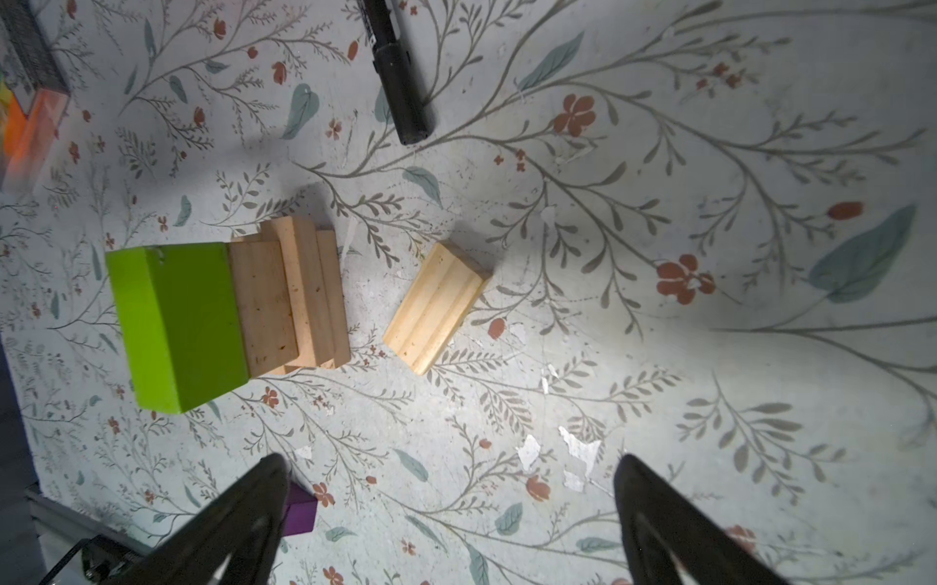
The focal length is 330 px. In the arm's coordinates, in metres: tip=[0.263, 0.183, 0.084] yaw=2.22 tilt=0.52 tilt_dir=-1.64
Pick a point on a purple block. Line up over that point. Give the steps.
Purple block: pixel (300, 504)
Going straight down, the gripper lands at: (508, 372)
Offset right in the image ~ -0.142 m
Offset up in the image ~ -0.109 m
Image right, in the arm's axes = (cos(yaw), sin(yaw)) = (cos(2.22), sin(2.22)) = (-0.605, 0.797)
Image up, in the arm's axes = (-sin(yaw), cos(yaw)) = (-0.797, -0.605)
Move = offset right * image right + offset up * image up = -0.142 * (-0.605, 0.797) + (-0.109) * (-0.797, -0.605) = (0.173, -0.047) m
Target = tip + move = (0.263, 0.183) + (0.173, -0.047) = (0.436, 0.136) m
Length of the move = sqrt(0.173**2 + (-0.047)**2) = 0.179 m
Lined up already (within 0.02 m)? 0.179 >= 0.02, so no
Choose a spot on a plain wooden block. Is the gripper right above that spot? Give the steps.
Plain wooden block: pixel (447, 287)
Going straight down, the gripper lands at: (508, 372)
Offset right in the image ~ -0.026 m
Offset up in the image ~ 0.041 m
Image right, in the arm's axes = (cos(yaw), sin(yaw)) = (cos(2.22), sin(2.22)) = (-0.605, 0.797)
Image up, in the arm's axes = (-sin(yaw), cos(yaw)) = (-0.797, -0.605)
Move = offset right * image right + offset up * image up = -0.026 * (-0.605, 0.797) + 0.041 * (-0.797, -0.605) = (-0.017, -0.046) m
Target = tip + move = (0.263, 0.183) + (-0.017, -0.046) = (0.246, 0.137) m
Length of the move = sqrt((-0.017)**2 + (-0.046)**2) = 0.049 m
Lined up (within 0.02 m)? 0.049 >= 0.02, so no
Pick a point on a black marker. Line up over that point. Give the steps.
Black marker: pixel (392, 59)
Going straight down, the gripper lands at: (508, 372)
Offset right in the image ~ -0.051 m
Offset up in the image ~ 0.138 m
Image right, in the arm's axes = (cos(yaw), sin(yaw)) = (cos(2.22), sin(2.22)) = (-0.605, 0.797)
Image up, in the arm's axes = (-sin(yaw), cos(yaw)) = (-0.797, -0.605)
Move = offset right * image right + offset up * image up = -0.051 * (-0.605, 0.797) + 0.138 * (-0.797, -0.605) = (-0.079, -0.124) m
Target = tip + move = (0.263, 0.183) + (-0.079, -0.124) = (0.184, 0.059) m
Length of the move = sqrt((-0.079)**2 + (-0.124)**2) = 0.147 m
Lined up already (within 0.02 m)? 0.147 >= 0.02, so no
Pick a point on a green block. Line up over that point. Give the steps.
Green block: pixel (171, 283)
Going straight down, the gripper lands at: (508, 372)
Offset right in the image ~ -0.110 m
Offset up in the image ~ 0.047 m
Image right, in the arm's axes = (cos(yaw), sin(yaw)) = (cos(2.22), sin(2.22)) = (-0.605, 0.797)
Image up, in the arm's axes = (-sin(yaw), cos(yaw)) = (-0.797, -0.605)
Move = offset right * image right + offset up * image up = -0.110 * (-0.605, 0.797) + 0.047 * (-0.797, -0.605) = (0.029, -0.116) m
Target = tip + move = (0.263, 0.183) + (0.029, -0.116) = (0.292, 0.067) m
Length of the move = sqrt(0.029**2 + (-0.116)**2) = 0.120 m
Lined up already (within 0.02 m)? 0.120 >= 0.02, so no
